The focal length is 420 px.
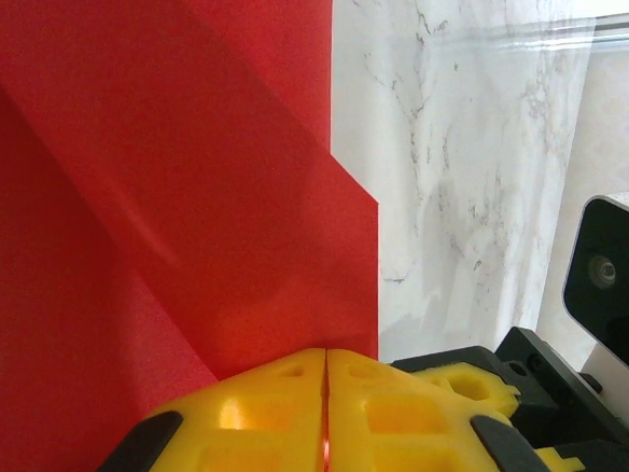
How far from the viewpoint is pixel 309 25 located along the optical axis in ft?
0.30

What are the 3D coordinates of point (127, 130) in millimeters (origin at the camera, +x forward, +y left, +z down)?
(62, 27, -15)

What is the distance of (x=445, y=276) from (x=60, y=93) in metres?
0.19

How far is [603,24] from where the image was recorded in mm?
616

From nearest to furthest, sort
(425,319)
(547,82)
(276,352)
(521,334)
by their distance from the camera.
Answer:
(276,352)
(521,334)
(425,319)
(547,82)

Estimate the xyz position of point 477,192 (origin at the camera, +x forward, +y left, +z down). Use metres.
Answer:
(0.234, -0.091, -0.024)

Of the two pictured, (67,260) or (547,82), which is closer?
(67,260)

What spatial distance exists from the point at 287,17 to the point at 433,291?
14.7 centimetres

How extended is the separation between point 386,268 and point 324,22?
85 mm

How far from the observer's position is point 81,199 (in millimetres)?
62

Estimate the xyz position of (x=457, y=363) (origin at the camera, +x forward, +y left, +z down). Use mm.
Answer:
(133, -46, 41)

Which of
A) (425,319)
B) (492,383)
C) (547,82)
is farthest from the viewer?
(547,82)

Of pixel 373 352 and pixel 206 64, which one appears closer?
pixel 206 64

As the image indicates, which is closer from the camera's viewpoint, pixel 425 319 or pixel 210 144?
pixel 210 144

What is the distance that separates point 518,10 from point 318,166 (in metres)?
0.24

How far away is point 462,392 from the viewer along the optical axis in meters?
0.13

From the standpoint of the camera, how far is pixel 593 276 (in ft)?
0.39

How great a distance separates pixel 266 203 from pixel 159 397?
0.133ft

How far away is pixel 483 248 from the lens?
0.26 meters

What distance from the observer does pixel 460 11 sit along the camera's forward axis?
171 millimetres

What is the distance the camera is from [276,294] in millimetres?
82

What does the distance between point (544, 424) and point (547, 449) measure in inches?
0.99

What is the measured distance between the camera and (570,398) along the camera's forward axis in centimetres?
12.6
